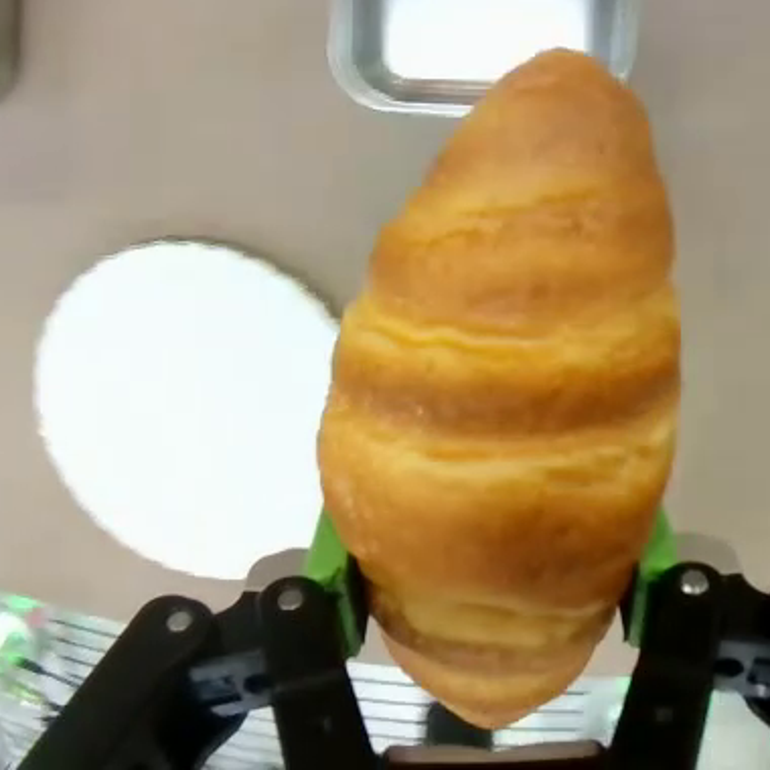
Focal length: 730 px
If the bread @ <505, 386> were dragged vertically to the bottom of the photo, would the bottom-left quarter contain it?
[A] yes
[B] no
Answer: B
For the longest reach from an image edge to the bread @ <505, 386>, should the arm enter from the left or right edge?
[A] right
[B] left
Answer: B
